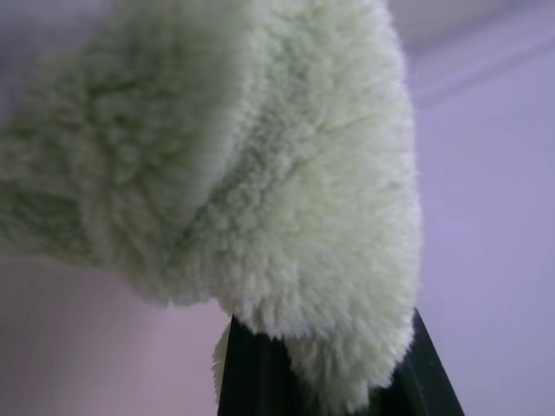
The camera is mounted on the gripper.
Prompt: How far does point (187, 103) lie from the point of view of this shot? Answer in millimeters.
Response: ~55mm

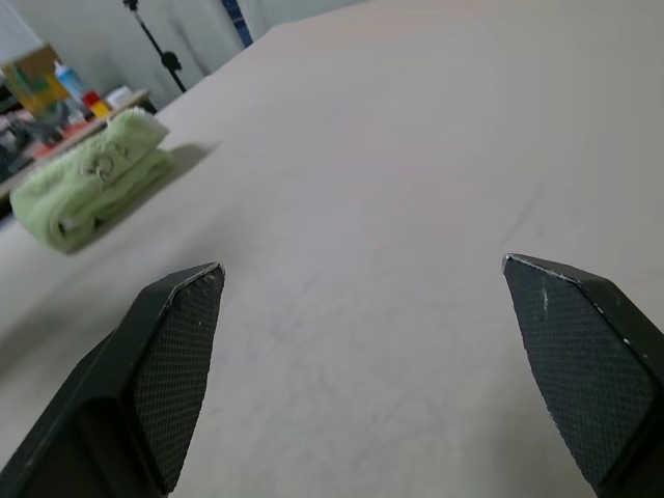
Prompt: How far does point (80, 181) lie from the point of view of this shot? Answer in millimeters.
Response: ~376mm

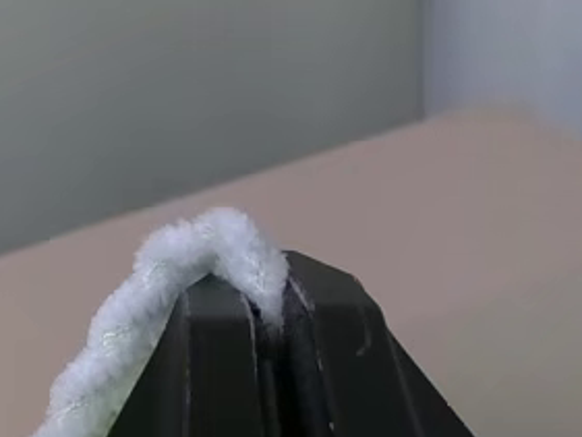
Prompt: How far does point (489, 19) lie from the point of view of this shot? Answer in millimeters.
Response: ~781mm

